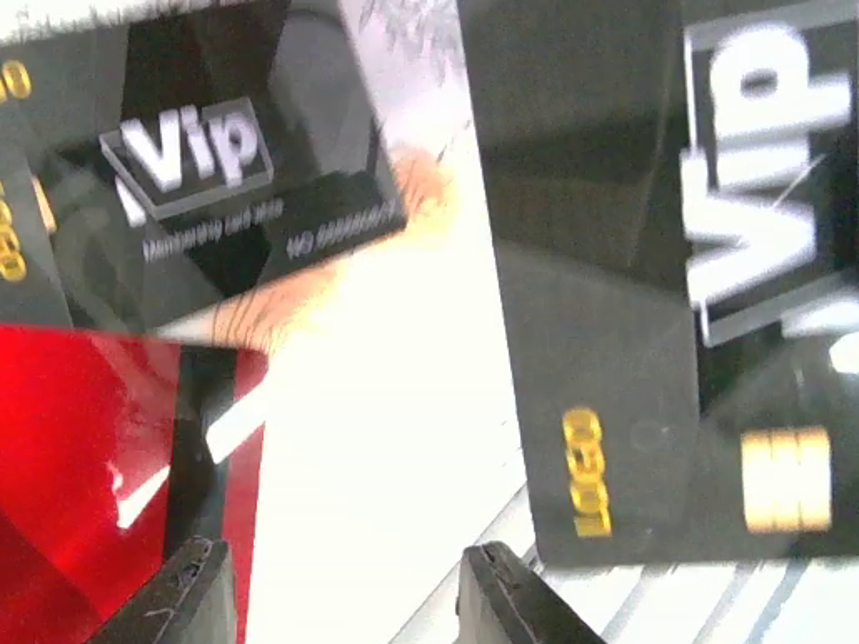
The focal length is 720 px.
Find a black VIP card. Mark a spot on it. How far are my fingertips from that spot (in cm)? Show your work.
Where the fingertips would meet: pixel (350, 579), depth ≈ 9.5 cm
Black VIP card: pixel (189, 120), depth ≈ 13.3 cm
Forward = object depth - fingertip depth = 13.3 - 9.5 = 3.8 cm
Right of the fingertips ≈ -2.9 cm
Down from the fingertips ≈ -7.1 cm
Distance = √(forward² + right² + down²) = √(3.8² + (-2.9)² + (-7.1)²) = 8.6 cm
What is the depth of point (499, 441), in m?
0.169
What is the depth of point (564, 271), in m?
0.075
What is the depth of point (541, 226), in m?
0.075
